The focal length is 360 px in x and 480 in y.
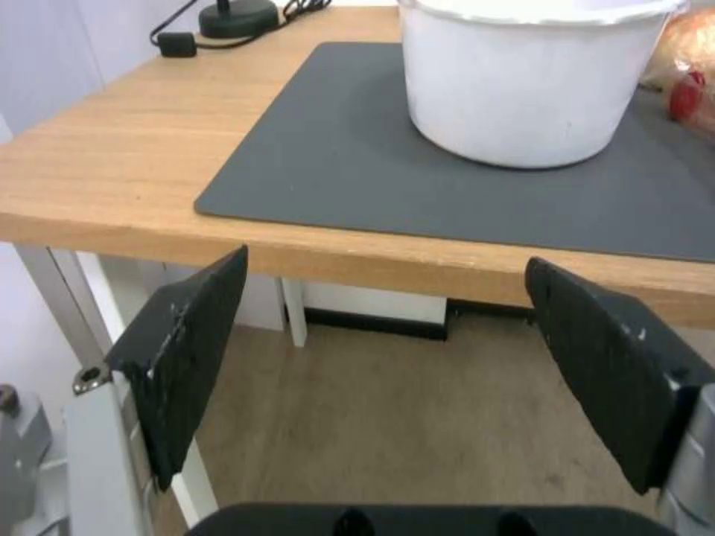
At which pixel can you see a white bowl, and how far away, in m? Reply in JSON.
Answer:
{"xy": [521, 82], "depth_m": 0.259}

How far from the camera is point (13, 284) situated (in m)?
0.616

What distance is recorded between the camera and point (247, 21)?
63.5 cm

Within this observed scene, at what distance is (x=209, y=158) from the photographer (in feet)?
1.144

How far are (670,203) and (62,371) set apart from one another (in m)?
0.964

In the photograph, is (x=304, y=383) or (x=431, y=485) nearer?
(x=431, y=485)

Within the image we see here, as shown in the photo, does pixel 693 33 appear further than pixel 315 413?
No

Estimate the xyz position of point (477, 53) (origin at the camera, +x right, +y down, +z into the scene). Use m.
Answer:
(0.085, -0.116, 0.259)

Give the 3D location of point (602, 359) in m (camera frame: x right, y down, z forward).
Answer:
(0.061, 0.017, 0.090)

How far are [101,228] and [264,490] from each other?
78.4 cm

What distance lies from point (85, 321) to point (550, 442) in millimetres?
1138

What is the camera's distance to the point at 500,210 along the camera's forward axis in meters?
0.268

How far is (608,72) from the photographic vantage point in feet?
0.836

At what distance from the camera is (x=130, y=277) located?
1.369ft

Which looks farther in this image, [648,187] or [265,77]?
[265,77]

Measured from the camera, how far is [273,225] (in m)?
0.272

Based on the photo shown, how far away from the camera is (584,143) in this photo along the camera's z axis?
0.939 ft

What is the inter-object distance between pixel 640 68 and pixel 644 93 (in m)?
0.159
